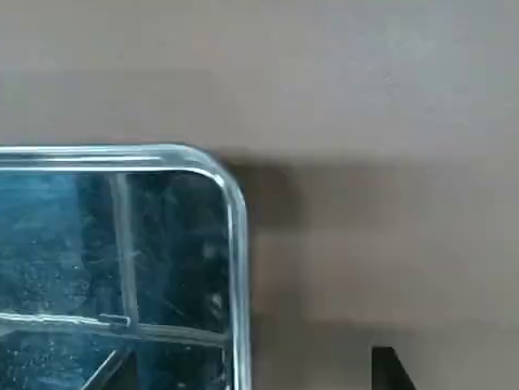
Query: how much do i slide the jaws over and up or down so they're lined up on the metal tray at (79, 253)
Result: 8.3 cm left; 2.9 cm up.
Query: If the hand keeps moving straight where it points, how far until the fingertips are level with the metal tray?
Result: 3.6 cm.
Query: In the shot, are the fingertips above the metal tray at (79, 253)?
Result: No.
